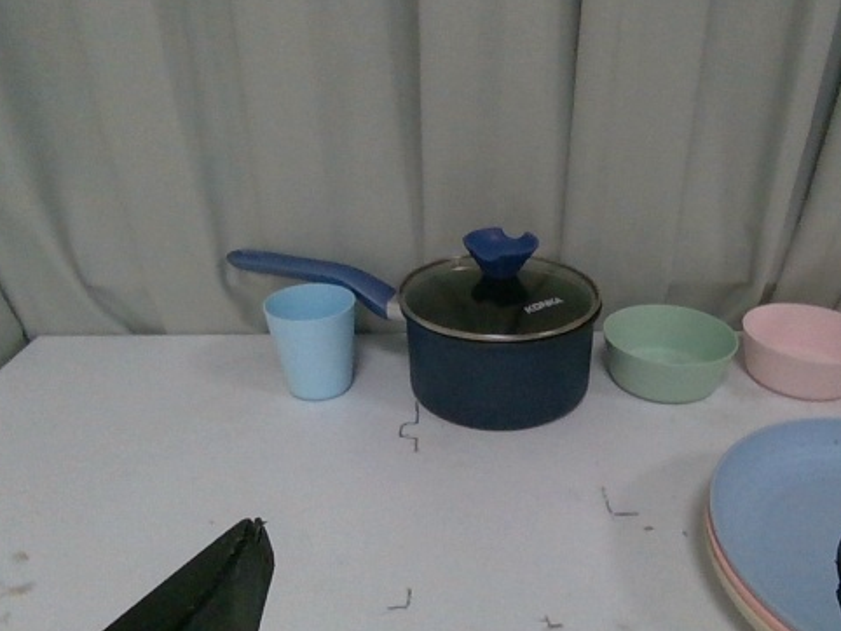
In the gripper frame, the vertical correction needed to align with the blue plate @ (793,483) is 24.0 centimeters down.
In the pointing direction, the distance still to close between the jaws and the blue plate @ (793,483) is 31.1 centimeters.
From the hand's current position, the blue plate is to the right.
